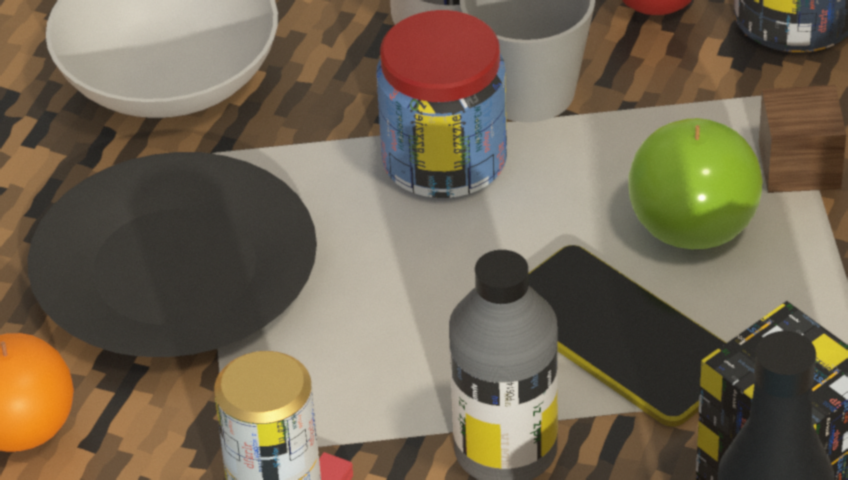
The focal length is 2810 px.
Next: the bottle located at 504,373 or the surface at 217,66, which is closer to the camera? Return JSON.
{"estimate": "bottle located at 504,373"}

Quick one: depth of the cup located at 537,61? Give it in m. Return JSON.
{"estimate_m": 1.81}

How long would a straight line from the phone located at 625,334 to the cup located at 537,61 be? Give it in m. Return JSON.
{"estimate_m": 0.21}

